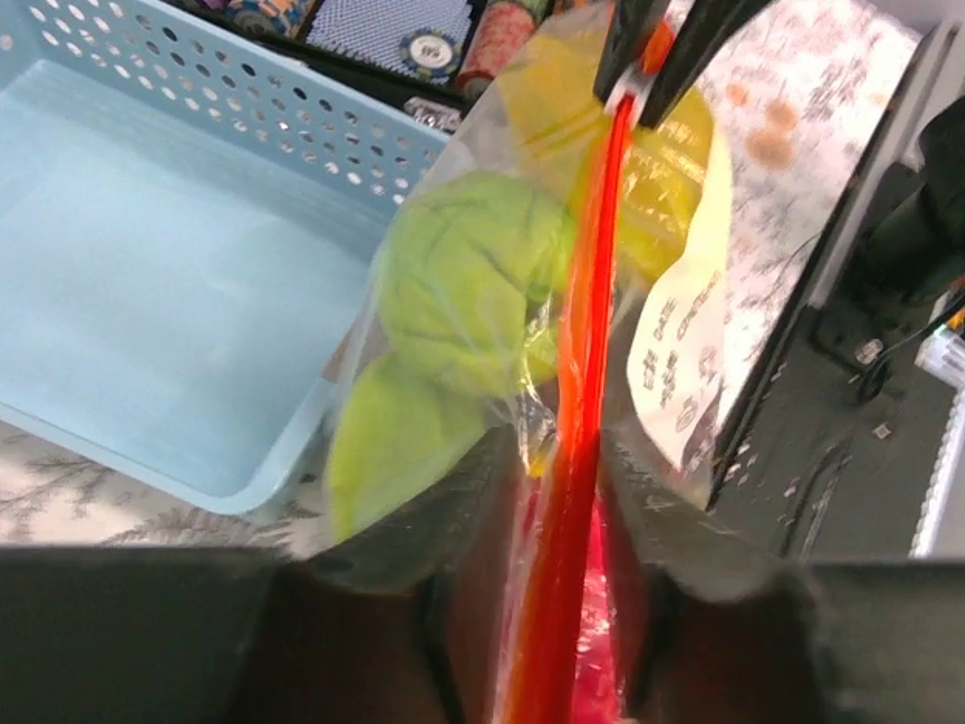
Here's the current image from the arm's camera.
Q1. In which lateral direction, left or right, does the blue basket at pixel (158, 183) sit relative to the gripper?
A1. Left.

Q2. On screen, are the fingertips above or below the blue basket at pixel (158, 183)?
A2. Below.

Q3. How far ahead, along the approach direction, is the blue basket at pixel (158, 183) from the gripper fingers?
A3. 245 millimeters.

